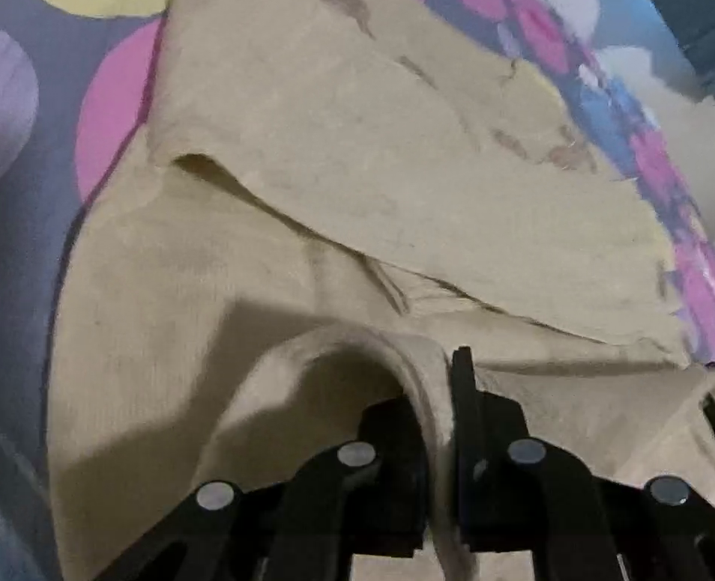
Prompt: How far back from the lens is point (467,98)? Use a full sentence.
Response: In camera coordinates, point (467,98) has a depth of 0.275m.

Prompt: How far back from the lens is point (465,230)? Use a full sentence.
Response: In camera coordinates, point (465,230) has a depth of 0.198m.

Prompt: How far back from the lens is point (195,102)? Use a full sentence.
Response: In camera coordinates, point (195,102) has a depth of 0.138m.

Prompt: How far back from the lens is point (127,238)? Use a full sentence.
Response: In camera coordinates, point (127,238) has a depth of 0.110m.

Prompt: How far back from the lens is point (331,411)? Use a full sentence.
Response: In camera coordinates, point (331,411) has a depth of 0.114m.

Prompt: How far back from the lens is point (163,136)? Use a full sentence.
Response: In camera coordinates, point (163,136) has a depth of 0.125m.

